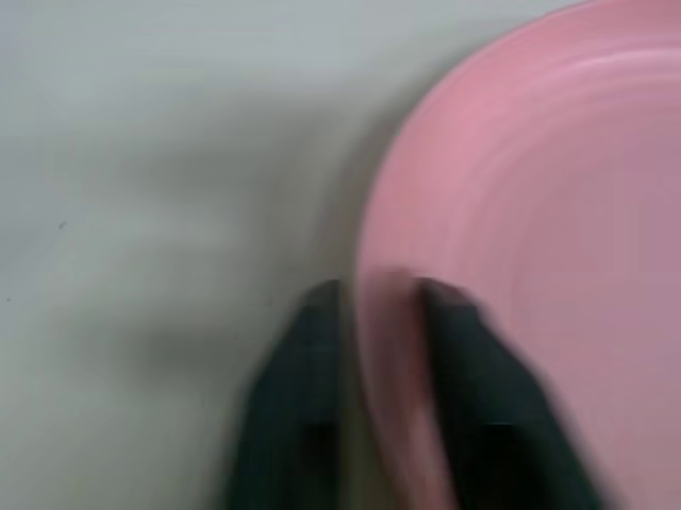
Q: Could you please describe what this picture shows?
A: A blurry close-up shows a round pink plate on a pale surface, with the dark fingers of a gripper on either side of its rim.
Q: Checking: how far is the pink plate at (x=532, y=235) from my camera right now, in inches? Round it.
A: 5 in.
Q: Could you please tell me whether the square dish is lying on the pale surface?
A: There is a dish on the pale surface, but its edge is curved and it looks round rather than square.
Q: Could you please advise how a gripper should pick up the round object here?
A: Pinch its rim gently and keep it level.
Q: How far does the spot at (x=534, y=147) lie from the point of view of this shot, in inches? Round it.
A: 5 in.
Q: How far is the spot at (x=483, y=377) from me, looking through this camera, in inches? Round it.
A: 3 in.
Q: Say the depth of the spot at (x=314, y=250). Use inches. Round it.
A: 4 in.
